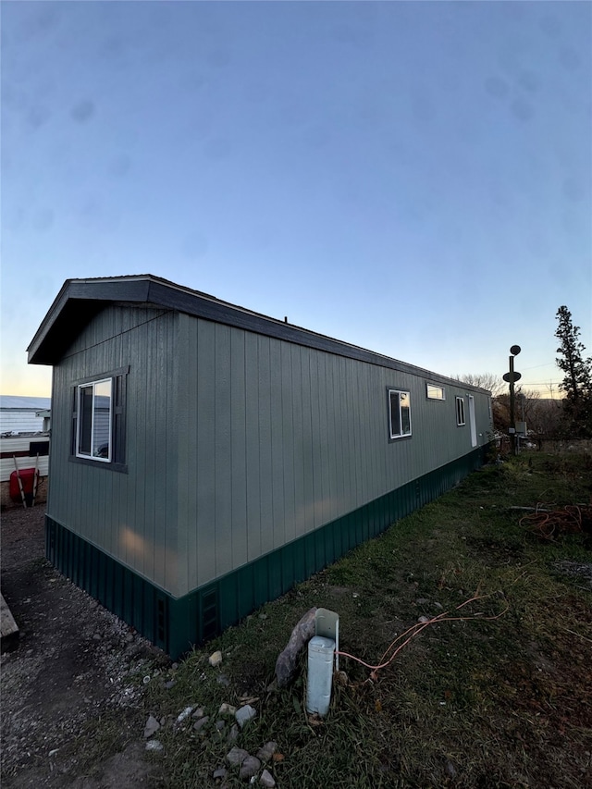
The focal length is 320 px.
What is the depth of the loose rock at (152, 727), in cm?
199.7
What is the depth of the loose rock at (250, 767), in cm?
168.8
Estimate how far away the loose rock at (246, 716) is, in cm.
199.2
